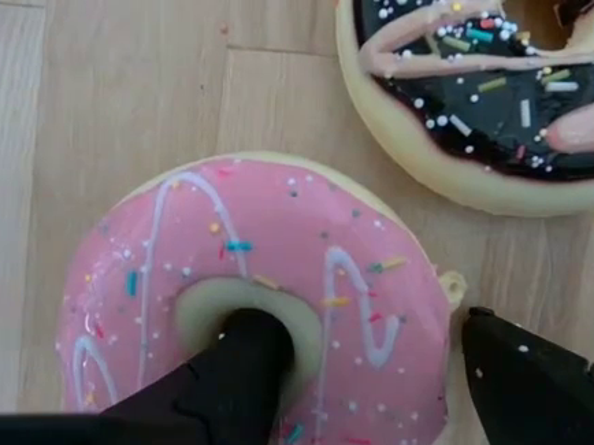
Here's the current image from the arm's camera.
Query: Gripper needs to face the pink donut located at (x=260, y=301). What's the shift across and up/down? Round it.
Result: left 2 cm, then up 2 cm
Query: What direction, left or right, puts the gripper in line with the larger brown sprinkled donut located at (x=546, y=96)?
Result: right
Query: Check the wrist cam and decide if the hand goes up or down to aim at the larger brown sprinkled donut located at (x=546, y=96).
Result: up
